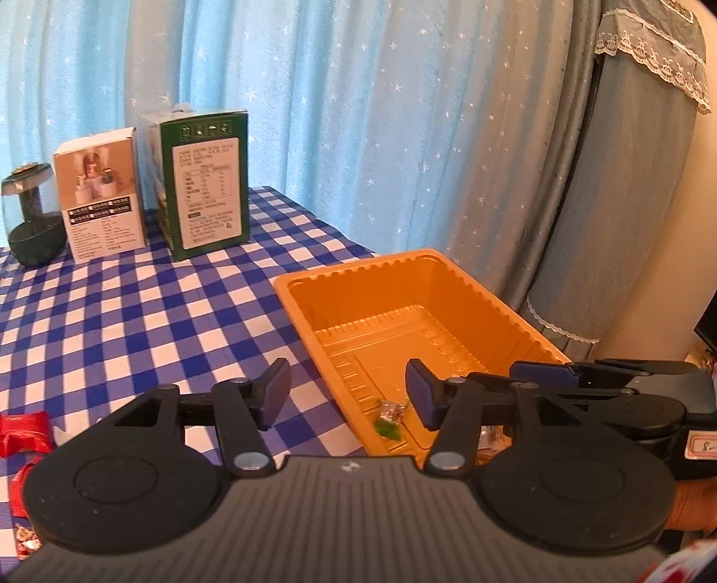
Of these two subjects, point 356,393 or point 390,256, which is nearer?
point 356,393

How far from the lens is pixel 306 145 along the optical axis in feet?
2.638

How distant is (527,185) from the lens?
3.265 feet

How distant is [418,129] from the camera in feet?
2.692

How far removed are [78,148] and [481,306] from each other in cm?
59.1

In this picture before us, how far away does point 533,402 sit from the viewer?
0.079m

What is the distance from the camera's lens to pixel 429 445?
0.266 meters

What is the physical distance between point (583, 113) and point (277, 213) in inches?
42.10

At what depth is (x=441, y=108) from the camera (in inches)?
32.62

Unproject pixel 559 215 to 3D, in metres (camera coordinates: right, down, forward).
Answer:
(0.776, -0.251, 1.044)

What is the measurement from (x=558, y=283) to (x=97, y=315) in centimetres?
129.1

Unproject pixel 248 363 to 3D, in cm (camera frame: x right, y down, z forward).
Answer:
(-10.2, 8.1, 32.2)

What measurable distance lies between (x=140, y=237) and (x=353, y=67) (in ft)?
1.996

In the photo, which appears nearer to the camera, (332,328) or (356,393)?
(356,393)

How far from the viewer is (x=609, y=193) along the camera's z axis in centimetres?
79.5

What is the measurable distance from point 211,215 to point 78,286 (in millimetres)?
234

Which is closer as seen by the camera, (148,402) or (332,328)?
(148,402)

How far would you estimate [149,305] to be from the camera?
0.363m

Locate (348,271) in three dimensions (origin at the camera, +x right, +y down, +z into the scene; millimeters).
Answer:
(-1, -14, 366)

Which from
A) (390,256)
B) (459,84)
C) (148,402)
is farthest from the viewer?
(459,84)

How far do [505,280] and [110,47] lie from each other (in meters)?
1.515

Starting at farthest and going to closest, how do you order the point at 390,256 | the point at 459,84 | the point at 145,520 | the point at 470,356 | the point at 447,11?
1. the point at 459,84
2. the point at 447,11
3. the point at 390,256
4. the point at 470,356
5. the point at 145,520

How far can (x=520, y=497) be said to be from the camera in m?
0.045
